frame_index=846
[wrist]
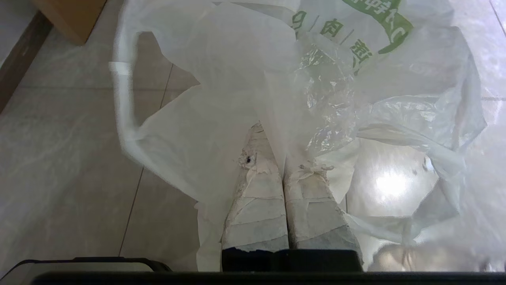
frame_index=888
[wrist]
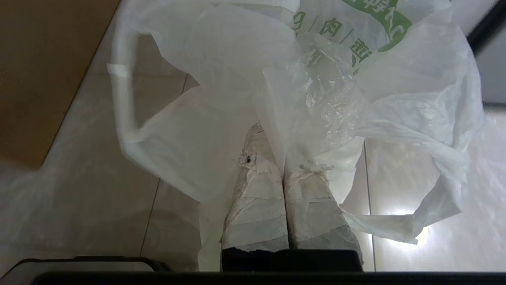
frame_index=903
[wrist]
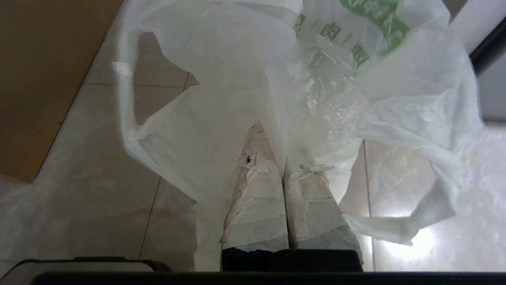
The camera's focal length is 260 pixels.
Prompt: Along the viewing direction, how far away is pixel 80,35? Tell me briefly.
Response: Roughly 930 millimeters.

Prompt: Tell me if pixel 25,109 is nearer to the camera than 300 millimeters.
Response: No

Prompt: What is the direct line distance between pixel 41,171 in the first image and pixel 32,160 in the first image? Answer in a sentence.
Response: The distance is about 58 millimeters.

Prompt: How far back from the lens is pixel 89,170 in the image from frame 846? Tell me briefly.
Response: Close to 791 millimeters.

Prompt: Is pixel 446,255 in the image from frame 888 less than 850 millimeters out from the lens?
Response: Yes

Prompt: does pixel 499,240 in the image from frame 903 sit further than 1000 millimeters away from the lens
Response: No

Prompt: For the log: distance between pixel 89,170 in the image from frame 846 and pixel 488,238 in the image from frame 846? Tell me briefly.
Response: Best guess: 1132 millimeters.

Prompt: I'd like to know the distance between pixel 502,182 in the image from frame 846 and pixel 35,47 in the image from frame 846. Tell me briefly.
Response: Roughly 1690 millimeters.

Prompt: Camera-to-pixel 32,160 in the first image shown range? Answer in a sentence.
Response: It's roughly 817 millimeters from the lens.

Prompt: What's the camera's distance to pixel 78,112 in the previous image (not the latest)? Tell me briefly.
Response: 896 millimeters, roughly.

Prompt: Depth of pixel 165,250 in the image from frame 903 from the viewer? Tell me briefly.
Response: 679 millimeters, roughly.

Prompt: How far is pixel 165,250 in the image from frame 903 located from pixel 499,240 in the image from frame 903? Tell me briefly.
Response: Close to 861 millimeters.

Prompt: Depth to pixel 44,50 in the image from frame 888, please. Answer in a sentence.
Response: The depth is 794 millimeters.

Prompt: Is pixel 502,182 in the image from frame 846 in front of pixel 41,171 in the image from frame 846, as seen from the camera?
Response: Yes

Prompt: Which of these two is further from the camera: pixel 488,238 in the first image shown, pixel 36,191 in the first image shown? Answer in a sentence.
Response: It's pixel 36,191 in the first image shown.

